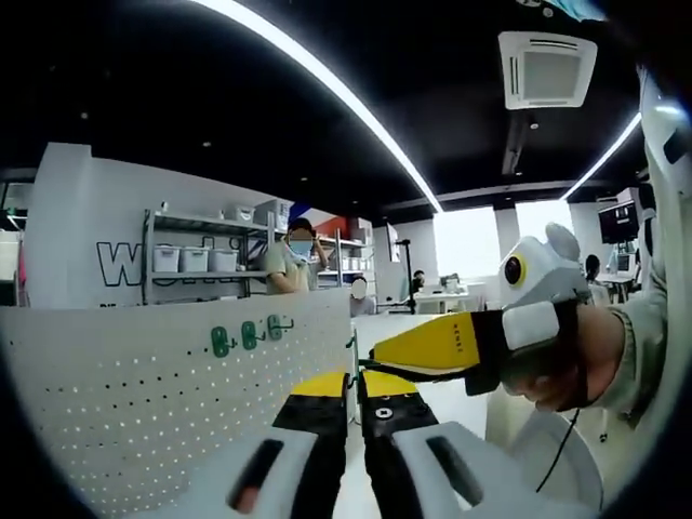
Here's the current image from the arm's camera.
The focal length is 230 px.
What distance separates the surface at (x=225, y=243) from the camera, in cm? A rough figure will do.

282 cm from the camera.

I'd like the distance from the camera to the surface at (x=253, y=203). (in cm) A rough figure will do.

I'd estimate 328 cm.

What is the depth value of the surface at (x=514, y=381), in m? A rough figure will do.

That's 0.09 m.

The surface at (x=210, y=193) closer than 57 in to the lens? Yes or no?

no

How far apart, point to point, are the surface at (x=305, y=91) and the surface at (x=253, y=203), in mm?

My estimate is 1990 mm.

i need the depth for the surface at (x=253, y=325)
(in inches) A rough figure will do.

I'd say 13 in.

